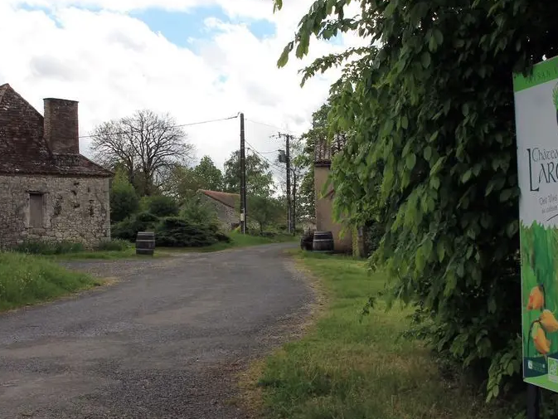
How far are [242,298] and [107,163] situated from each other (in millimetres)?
50594

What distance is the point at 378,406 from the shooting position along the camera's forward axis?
15.6 ft

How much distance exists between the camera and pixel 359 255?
26.2m

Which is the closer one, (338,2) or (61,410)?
(338,2)

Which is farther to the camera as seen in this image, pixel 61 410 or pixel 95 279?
pixel 95 279

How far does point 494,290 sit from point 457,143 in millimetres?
999

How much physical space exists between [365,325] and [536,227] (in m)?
5.13

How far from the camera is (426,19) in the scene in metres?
3.73

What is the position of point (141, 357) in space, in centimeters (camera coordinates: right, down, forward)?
(-153, 164, 719)

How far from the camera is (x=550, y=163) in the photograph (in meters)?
3.50

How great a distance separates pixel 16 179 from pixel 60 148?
3.02 meters

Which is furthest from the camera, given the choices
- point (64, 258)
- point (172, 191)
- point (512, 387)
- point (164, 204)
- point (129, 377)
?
point (172, 191)

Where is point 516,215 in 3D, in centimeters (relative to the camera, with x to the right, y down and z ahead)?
(145, 4, 399)

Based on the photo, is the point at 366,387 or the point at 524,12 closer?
the point at 524,12

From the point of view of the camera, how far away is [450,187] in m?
3.92

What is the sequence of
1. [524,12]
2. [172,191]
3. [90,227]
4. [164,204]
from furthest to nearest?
[172,191] → [164,204] → [90,227] → [524,12]

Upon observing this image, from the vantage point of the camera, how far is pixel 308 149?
36617 millimetres

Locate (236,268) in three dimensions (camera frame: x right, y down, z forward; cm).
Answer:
(-131, 183, 2011)

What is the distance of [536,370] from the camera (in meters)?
3.65

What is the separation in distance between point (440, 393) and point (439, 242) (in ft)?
5.96

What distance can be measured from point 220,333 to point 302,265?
500 inches

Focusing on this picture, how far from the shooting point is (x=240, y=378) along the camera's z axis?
6191 mm

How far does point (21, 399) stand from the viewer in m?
5.43
